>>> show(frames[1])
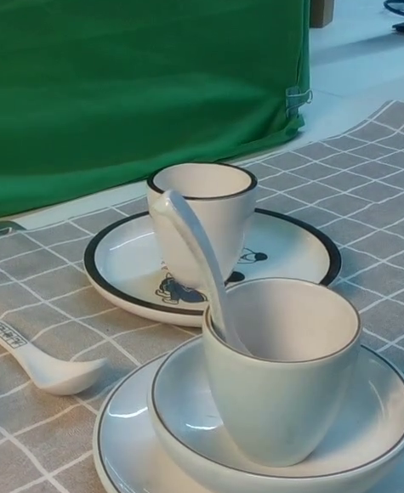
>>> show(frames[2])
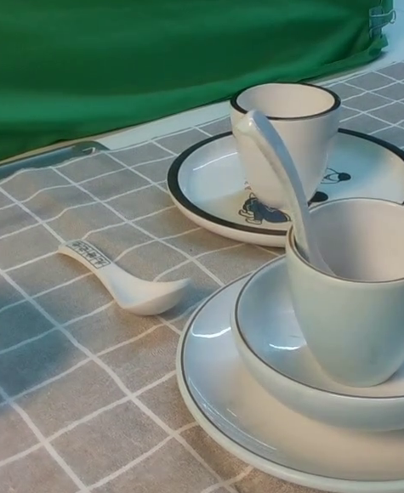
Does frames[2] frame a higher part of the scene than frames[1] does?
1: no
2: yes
1
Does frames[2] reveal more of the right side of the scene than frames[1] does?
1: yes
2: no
2
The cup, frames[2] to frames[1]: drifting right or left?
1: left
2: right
1
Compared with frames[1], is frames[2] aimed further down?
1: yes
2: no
1
